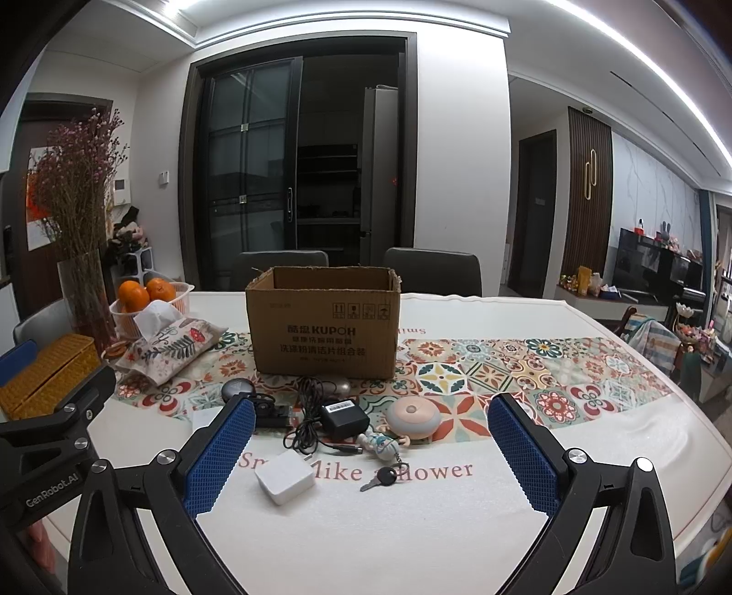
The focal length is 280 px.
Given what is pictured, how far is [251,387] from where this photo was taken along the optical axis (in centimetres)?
37.5

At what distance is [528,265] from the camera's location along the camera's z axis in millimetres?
3152

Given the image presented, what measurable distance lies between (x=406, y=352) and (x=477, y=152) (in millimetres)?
1439

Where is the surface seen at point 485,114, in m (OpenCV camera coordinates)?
(0.686, -1.201, 1.267)

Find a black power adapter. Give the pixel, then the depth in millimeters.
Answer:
(343, 419), 321 millimeters

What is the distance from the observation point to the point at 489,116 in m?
1.272

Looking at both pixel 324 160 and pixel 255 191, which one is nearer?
pixel 255 191

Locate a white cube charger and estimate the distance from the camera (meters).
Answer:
(285, 477), 0.241 meters

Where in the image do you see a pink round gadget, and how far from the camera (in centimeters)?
[412, 414], 32.7 centimeters

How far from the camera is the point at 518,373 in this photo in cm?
45.9

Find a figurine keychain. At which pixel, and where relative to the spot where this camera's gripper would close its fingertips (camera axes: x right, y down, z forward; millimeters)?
[380,444], offset (10, 108, 163)

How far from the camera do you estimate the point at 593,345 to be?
0.547 metres

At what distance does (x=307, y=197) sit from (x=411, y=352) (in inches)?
131.94

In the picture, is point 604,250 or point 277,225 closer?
point 277,225

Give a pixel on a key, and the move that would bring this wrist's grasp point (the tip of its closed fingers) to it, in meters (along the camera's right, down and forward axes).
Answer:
(382, 479), offset (0.012, 0.140, 0.137)

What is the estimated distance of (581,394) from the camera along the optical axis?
0.382 m

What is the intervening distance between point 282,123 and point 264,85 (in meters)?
0.352

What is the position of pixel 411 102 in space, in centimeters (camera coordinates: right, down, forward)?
(23.4, -121.3, 126.0)

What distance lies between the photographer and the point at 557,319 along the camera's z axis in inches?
27.61

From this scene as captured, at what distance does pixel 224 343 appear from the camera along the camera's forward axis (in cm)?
53.6

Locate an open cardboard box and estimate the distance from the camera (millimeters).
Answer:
(323,327), 402 millimeters

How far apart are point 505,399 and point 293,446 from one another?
28.2 centimetres
